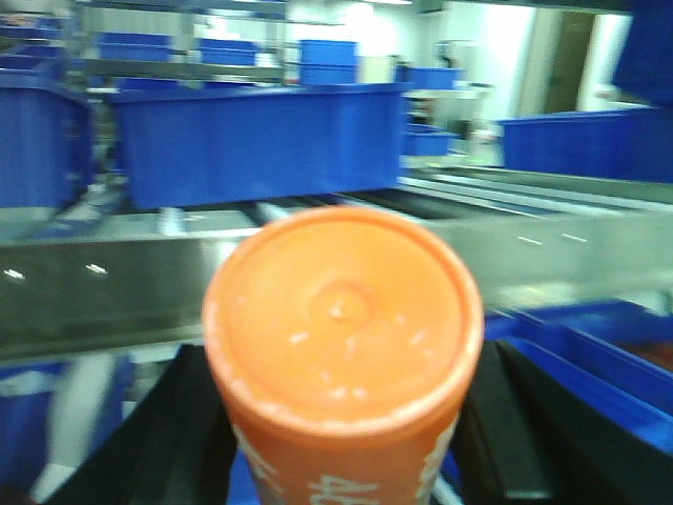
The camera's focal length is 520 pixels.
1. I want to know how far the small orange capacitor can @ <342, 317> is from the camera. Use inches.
3.3in from the camera.
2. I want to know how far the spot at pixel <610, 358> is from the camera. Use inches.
41.0in from the camera.
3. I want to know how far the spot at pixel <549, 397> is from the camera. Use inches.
3.3in from the camera.
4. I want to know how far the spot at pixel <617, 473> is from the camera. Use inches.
2.5in from the camera.
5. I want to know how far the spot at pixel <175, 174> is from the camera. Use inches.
30.7in from the camera.
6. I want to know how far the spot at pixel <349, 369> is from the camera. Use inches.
3.1in from the camera.
